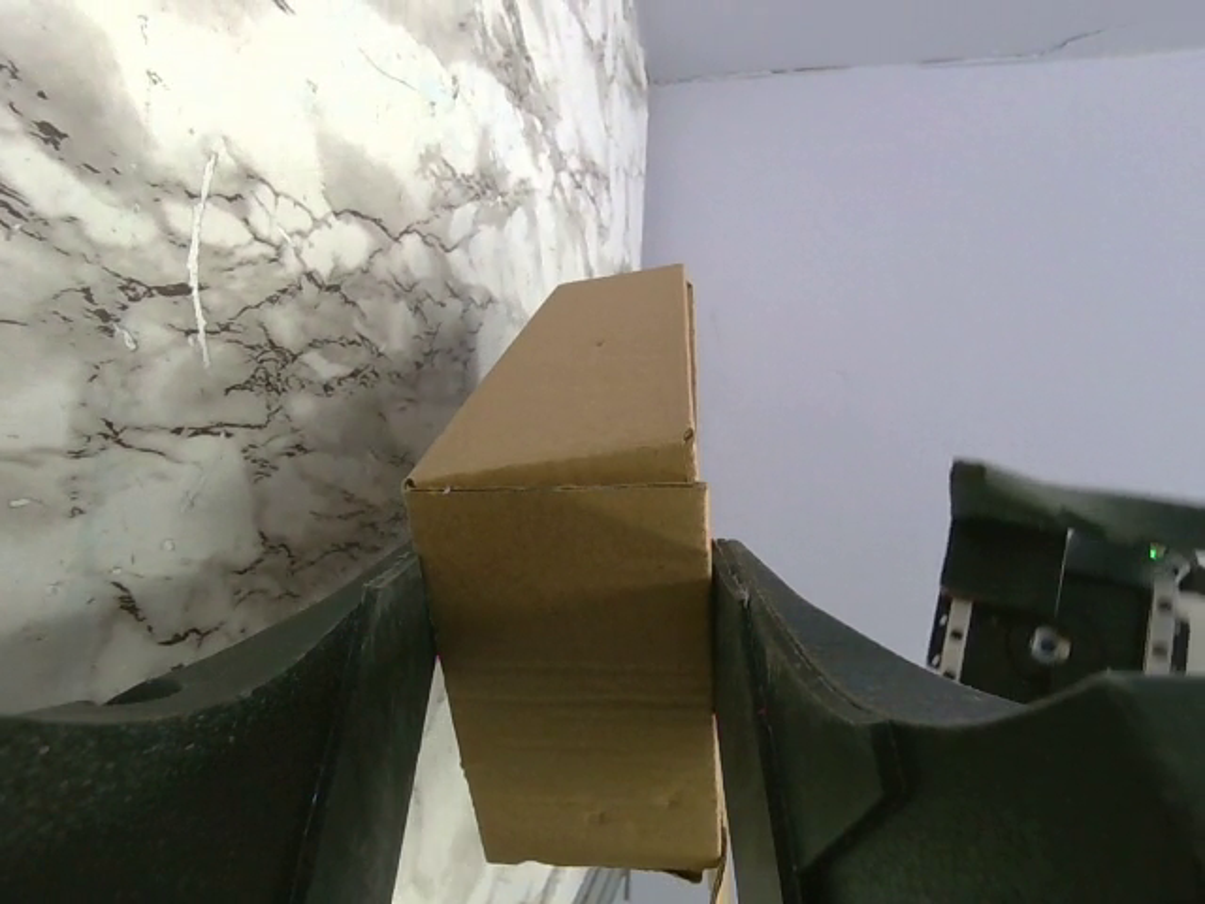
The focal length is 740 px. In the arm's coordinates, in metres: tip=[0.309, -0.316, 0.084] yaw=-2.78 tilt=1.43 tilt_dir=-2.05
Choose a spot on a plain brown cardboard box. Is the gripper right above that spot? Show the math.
Plain brown cardboard box: pixel (558, 498)
Where the gripper would land: (245, 538)
Gap right in the picture ~ -0.022 m (measured parallel to the ground, though from here the point appears right of the landing spot)
Gap up in the picture ~ 0.016 m
Picture right, in the arm's axes = (cos(yaw), sin(yaw)) = (cos(-2.78), sin(-2.78)) = (-0.935, -0.354)
Picture up, in the arm's axes = (-sin(yaw), cos(yaw)) = (0.354, -0.935)
Move = gap right * picture right + gap up * picture up = -0.022 * (-0.935, -0.354) + 0.016 * (0.354, -0.935) = (0.026, -0.007) m
Goal = tip + move = (0.309, -0.316) + (0.026, -0.007) = (0.335, -0.323) m
Distance to move = sqrt(0.026**2 + (-0.007)**2) = 0.027 m
Lined up (within 0.02 m)? 0.027 >= 0.02, so no
